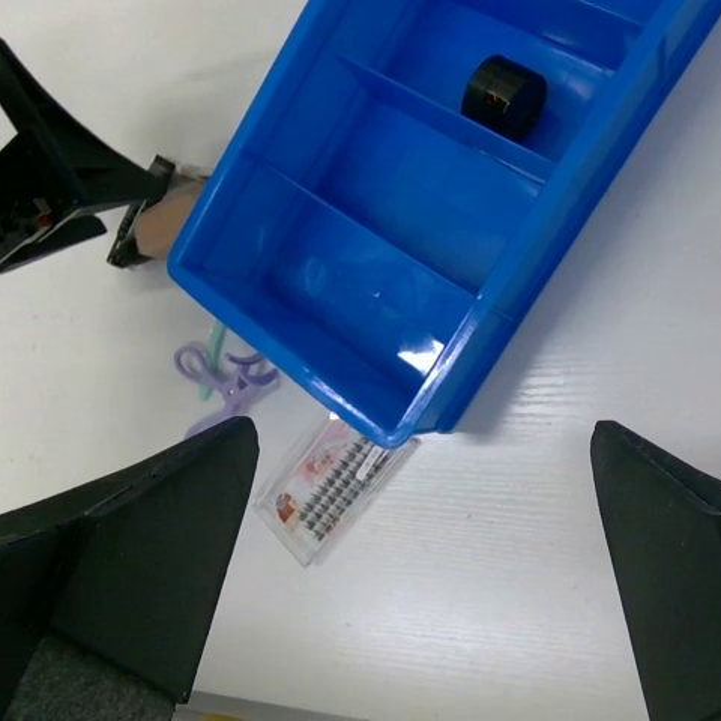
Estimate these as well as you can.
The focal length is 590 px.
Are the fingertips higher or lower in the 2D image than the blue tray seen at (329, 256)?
lower
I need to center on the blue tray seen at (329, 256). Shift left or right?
left
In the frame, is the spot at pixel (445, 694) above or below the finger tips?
below
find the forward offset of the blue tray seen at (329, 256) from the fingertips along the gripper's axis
0.242 m
